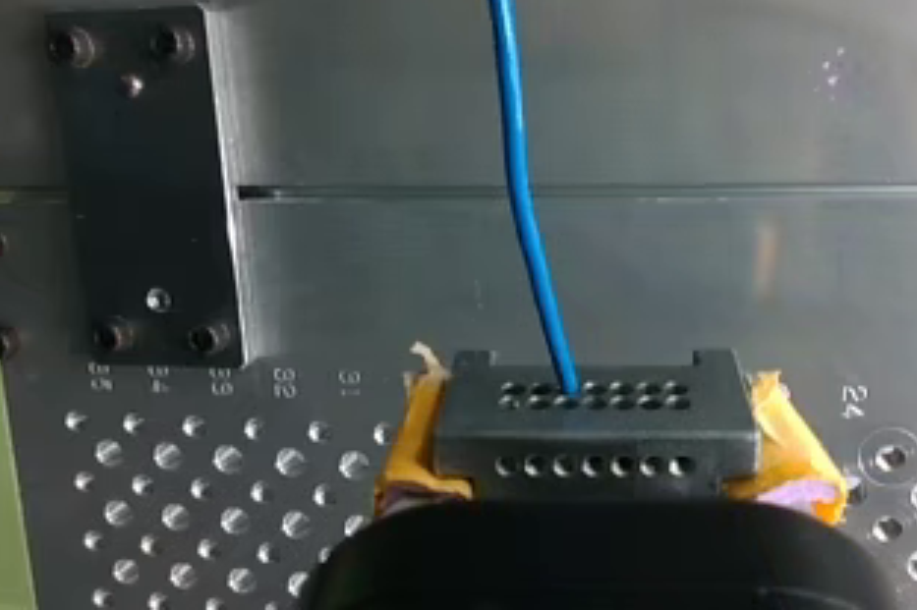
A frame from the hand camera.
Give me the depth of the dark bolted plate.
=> around 9.8 inches
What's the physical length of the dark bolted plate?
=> around 3.9 inches
